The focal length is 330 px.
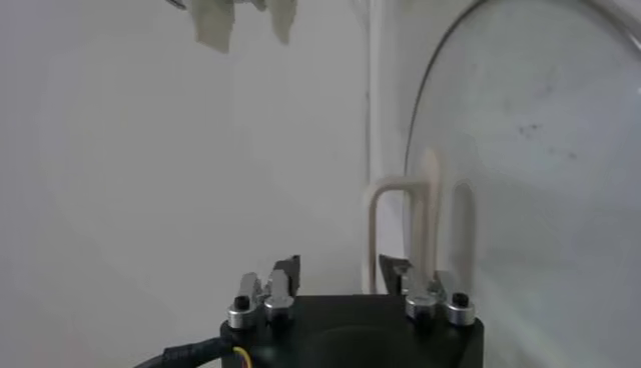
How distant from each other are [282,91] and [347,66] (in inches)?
4.87

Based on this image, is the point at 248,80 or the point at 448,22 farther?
the point at 248,80

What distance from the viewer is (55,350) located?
2.267ft

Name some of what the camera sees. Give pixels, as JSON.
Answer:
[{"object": "white handle", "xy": [407, 220]}]

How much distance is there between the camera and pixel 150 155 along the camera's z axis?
614 millimetres

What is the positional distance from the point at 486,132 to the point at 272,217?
499 mm

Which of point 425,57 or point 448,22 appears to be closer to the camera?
point 448,22

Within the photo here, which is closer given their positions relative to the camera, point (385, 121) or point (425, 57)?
point (425, 57)

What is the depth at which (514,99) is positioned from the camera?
16.5cm

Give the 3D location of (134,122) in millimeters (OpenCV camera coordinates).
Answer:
(-348, -119, 601)

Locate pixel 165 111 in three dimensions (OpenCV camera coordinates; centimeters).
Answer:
(-28.9, -13.8, 59.9)

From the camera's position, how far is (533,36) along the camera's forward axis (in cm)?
15.0

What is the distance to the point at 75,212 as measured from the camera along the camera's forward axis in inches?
24.82

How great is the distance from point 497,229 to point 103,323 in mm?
794

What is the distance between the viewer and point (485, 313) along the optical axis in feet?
0.666

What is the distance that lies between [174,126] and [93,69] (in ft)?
0.548

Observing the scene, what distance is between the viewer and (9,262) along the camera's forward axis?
64.4cm

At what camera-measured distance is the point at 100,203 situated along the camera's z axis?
24.78 inches
